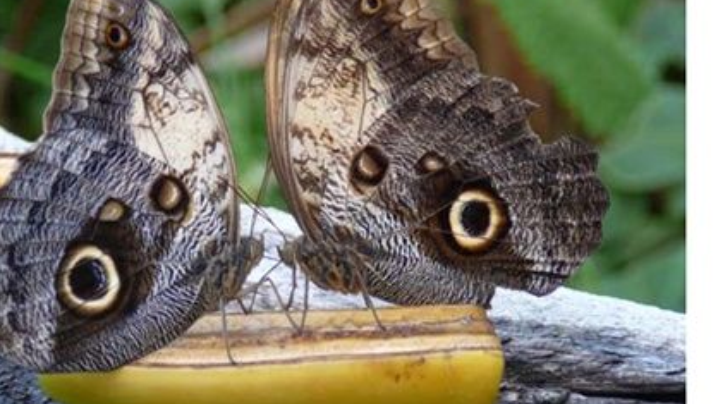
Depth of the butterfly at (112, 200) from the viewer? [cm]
Its depth is about 81 cm.

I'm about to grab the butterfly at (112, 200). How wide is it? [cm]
It's about 6 cm across.

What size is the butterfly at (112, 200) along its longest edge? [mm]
Probably 90 mm.

